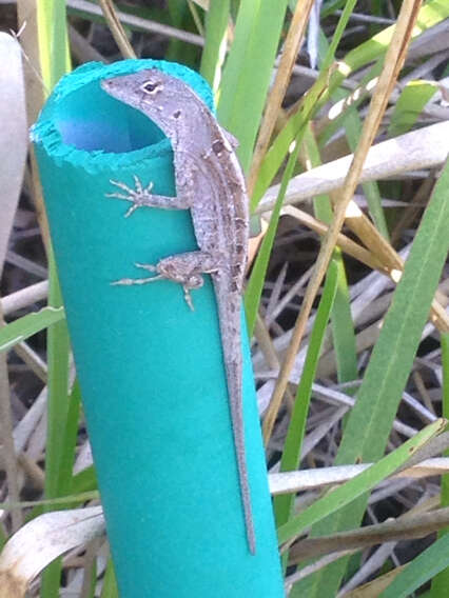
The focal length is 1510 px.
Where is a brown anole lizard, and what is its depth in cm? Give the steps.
Position in the image: (211, 220)
Endpoints: (164, 73), (253, 553)
Apparent size = √((253 - 164)² + (553 - 73)²) = 488 px
Physical size ≈ 11.4 cm
Distance = focal length · physical size / apparent size = 1510 · 11.4 / 488 = 35.3 cm
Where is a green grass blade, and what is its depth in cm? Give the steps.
Position in the image: (306, 394)
Endpoints: (278, 524), (333, 261)
Apparent size = √((333 - 278)² + (524 - 261)²) = 269 px
Physical size ≈ 7.1 cm
Distance = focal length · physical size / apparent size = 1510 · 7.1 / 269 = 39.9 cm
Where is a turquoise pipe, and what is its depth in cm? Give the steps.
Position in the image: (151, 355)
Endpoints: (79, 68), (206, 595)
Apparent size = √((206 - 79)² + (595 - 68)²) = 542 px
Physical size ≈ 10.7 cm
Distance = focal length · physical size / apparent size = 1510 · 10.7 / 542 = 29.8 cm
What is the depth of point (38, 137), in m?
0.28
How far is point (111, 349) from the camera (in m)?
0.29
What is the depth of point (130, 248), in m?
0.28
